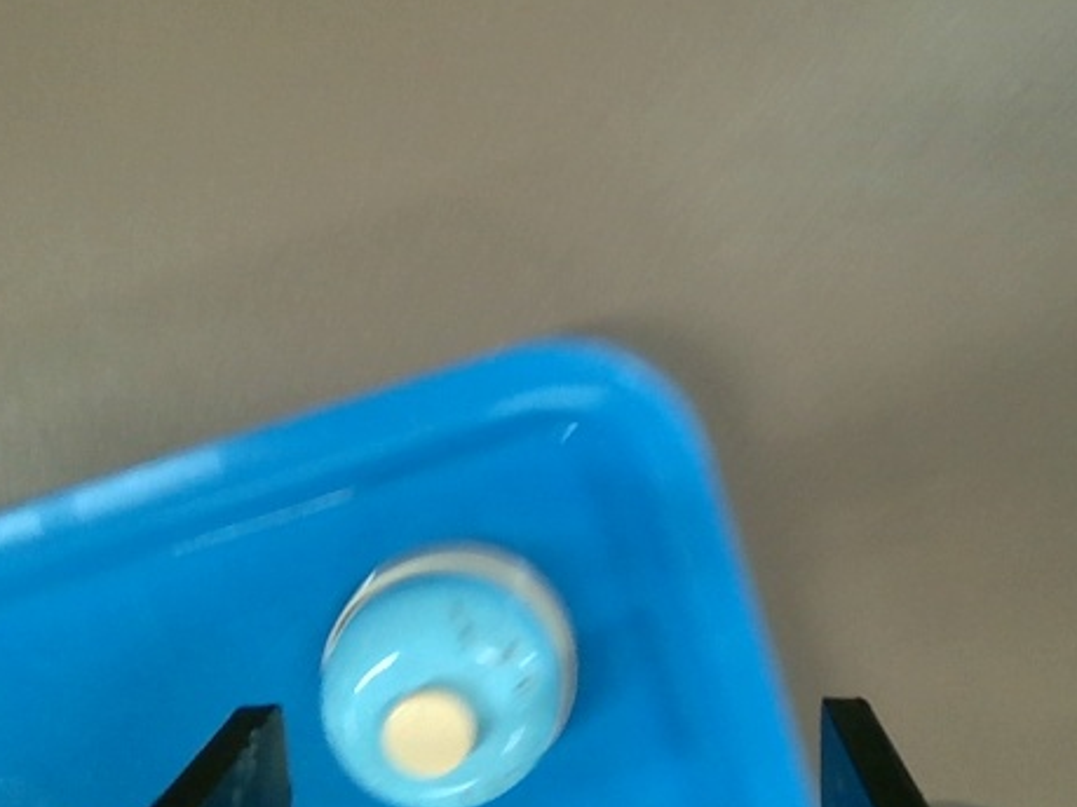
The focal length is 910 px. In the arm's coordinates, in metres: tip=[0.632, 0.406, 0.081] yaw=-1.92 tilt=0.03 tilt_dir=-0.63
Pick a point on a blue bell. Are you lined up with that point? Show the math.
Blue bell: at (444, 683)
Going straight down, the gripper lands at: (567, 589)
Offset right in the picture ≈ -0.027 m
Offset up in the picture ≈ -0.011 m
Picture right, in the arm's axes = (cos(yaw), sin(yaw)) = (cos(-1.92), sin(-1.92)) = (-0.342, -0.940)
Picture up, in the arm's axes = (-sin(yaw), cos(yaw)) = (0.940, -0.342)
Move = offset right × picture right + offset up × picture up = -0.027 × (-0.342, -0.940) + (-0.011) × (0.940, -0.342) = (-0.001, 0.029) m
Target = tip + move = (0.632, 0.406) + (-0.001, 0.029) = (0.631, 0.435) m
Length of the move = √((-0.001)² + 0.029²) = 0.029 m
Lined up (within 0.02 m)? 0.029 ≥ 0.02, so no
